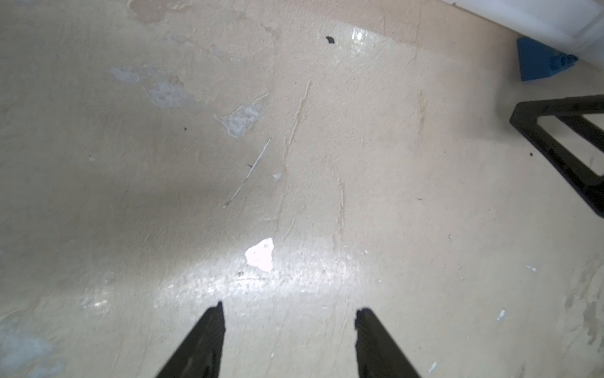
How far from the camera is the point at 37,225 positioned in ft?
0.376

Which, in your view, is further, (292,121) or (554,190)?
(554,190)

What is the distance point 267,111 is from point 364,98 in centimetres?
6.3

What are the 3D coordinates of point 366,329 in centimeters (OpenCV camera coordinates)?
(1.9, 3.8, 8.6)

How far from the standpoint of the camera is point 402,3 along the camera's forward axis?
0.560 feet

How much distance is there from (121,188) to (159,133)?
0.029m

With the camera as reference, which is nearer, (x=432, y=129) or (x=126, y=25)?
(x=126, y=25)

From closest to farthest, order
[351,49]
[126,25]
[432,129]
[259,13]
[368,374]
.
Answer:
[368,374]
[126,25]
[259,13]
[351,49]
[432,129]

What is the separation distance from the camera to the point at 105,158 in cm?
12.1

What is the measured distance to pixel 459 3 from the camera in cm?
15.4

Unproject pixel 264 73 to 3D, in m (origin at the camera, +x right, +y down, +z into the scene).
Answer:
(-0.020, -0.057, 0.143)

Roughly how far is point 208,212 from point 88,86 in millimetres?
74

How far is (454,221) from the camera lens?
0.698 feet

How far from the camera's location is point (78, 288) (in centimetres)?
12.4

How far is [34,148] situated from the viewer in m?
0.110

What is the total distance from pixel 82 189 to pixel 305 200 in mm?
107

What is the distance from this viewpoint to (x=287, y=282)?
0.540 ft

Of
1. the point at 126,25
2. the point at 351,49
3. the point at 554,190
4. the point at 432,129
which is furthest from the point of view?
the point at 554,190

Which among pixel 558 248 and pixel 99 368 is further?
pixel 558 248

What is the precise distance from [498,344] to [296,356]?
189 millimetres

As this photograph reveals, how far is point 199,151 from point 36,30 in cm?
7.7

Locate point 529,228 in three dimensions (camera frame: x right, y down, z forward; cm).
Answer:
(19.6, 3.0, 25.0)

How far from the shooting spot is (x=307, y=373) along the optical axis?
0.584 ft
